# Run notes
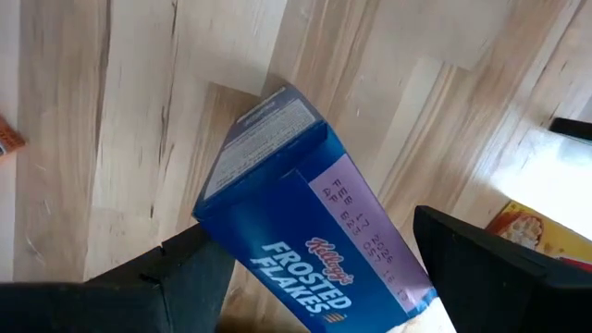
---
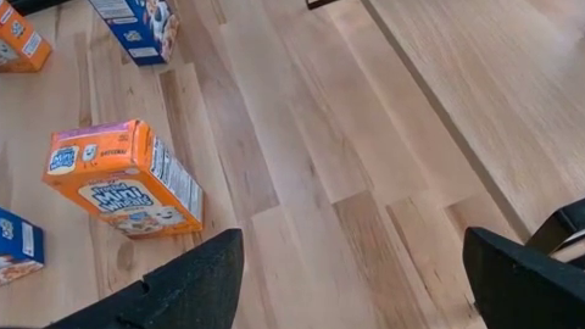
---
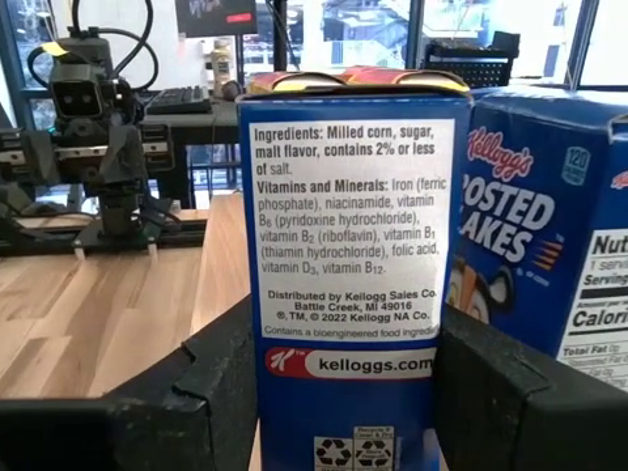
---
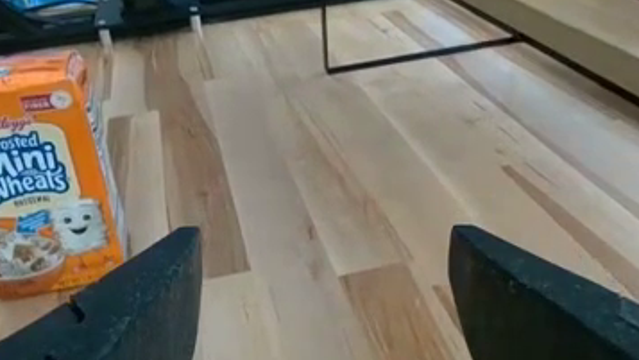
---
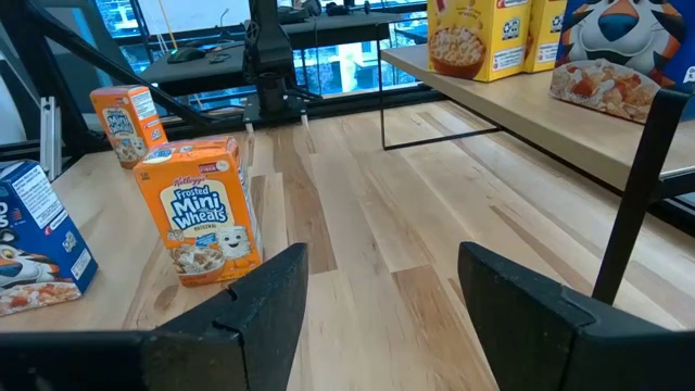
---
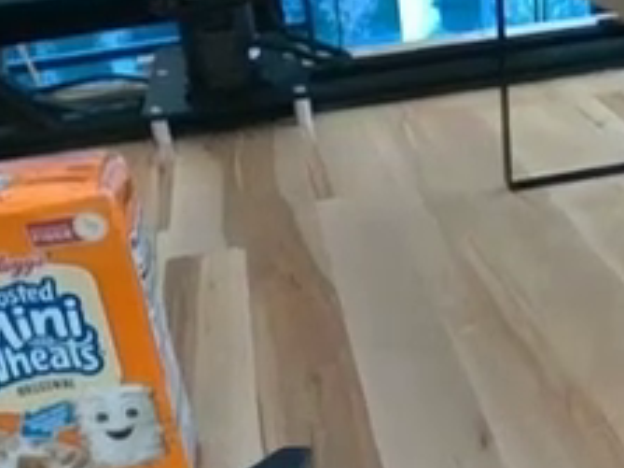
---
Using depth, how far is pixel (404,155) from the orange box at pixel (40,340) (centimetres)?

36.7

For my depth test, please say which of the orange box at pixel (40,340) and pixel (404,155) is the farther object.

pixel (404,155)

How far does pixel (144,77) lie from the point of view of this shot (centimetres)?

82.9

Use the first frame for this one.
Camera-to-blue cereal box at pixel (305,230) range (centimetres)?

7.6

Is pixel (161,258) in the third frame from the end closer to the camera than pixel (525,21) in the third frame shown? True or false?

True.

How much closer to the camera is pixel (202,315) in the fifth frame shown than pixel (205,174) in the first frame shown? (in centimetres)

13.6

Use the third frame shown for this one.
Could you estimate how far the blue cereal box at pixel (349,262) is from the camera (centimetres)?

7.8

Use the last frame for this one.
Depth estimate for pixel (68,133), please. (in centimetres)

72.5

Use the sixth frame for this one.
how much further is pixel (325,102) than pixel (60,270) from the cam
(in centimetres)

44.8

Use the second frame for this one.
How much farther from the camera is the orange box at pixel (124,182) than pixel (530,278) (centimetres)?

22.7

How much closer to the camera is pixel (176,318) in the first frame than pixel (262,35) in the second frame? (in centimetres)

43.7

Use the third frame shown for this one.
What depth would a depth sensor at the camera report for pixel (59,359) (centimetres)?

42.0

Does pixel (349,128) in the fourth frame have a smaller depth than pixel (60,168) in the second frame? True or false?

False.

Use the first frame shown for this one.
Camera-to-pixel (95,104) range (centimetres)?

17.7

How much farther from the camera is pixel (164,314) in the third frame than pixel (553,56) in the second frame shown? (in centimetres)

27.4

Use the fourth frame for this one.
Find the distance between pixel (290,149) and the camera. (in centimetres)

43.5

